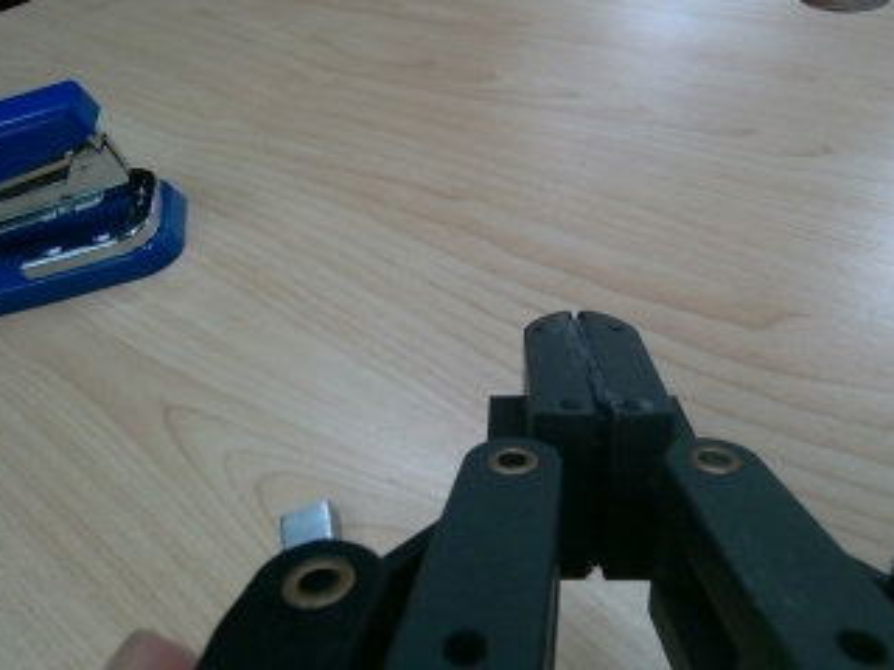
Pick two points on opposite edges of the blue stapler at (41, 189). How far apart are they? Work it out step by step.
Real size: about 6.9 cm
Edge pixels: (18, 96), (68, 295)
Size in the image = sqrt((68 - 18)^2 + (295 - 96)^2) = 205 px
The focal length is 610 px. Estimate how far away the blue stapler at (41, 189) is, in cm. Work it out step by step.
Distance from the camera = focal length * real size / size in the image = 610 * 6.9 / 205 = 20.5 cm
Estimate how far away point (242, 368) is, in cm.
19.7
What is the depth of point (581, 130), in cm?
27.5
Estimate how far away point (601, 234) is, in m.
0.226
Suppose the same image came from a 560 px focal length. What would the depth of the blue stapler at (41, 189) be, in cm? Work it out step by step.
Distance from the camera = focal length * real size / size in the image = 560 * 6.9 / 205 = 18.8 cm
